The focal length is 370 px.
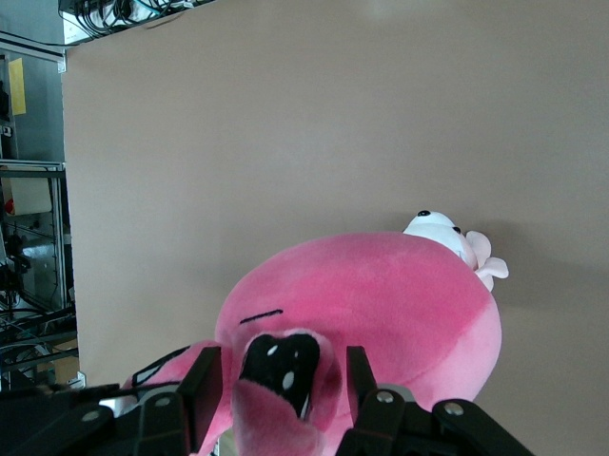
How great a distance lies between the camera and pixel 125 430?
107 mm

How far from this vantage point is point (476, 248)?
505 millimetres

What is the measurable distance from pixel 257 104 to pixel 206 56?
0.194m

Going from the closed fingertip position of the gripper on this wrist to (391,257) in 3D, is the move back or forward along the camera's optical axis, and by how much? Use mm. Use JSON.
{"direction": "forward", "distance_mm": 22}

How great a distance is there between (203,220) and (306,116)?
370 millimetres

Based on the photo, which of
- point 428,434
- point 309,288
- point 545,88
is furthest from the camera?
point 545,88

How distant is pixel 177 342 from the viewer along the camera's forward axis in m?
0.996

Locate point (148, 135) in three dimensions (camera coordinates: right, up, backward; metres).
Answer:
(-0.420, 0.251, -0.976)

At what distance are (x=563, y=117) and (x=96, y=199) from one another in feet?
4.027

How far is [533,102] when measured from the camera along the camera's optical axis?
0.483 meters

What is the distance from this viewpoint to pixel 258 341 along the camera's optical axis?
0.488 ft

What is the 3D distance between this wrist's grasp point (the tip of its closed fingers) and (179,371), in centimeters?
5.3

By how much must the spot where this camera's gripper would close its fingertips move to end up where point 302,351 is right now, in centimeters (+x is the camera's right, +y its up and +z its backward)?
(0.9, 1.3, 2.2)

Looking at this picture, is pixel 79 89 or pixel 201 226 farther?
pixel 79 89

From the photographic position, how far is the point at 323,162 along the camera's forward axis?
67.7cm

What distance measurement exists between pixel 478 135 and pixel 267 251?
45.1cm

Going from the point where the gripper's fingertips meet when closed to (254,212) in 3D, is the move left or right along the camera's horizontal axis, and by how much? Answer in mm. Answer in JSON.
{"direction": "left", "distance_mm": 101}

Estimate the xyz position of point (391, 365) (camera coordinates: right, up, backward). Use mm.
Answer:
(35, -57, -153)

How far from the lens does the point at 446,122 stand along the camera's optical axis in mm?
547

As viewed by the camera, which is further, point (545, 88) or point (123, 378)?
point (123, 378)

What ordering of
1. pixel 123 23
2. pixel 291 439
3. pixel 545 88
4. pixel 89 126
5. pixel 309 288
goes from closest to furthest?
pixel 291 439 → pixel 309 288 → pixel 545 88 → pixel 123 23 → pixel 89 126

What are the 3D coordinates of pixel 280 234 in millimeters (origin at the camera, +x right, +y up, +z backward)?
(-54, -9, -751)

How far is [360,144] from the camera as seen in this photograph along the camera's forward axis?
2.071 ft

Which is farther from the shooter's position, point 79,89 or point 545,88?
point 79,89

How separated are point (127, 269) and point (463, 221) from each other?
37.85 inches

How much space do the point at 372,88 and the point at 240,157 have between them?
323 millimetres

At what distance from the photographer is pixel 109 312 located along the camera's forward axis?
47.12 inches
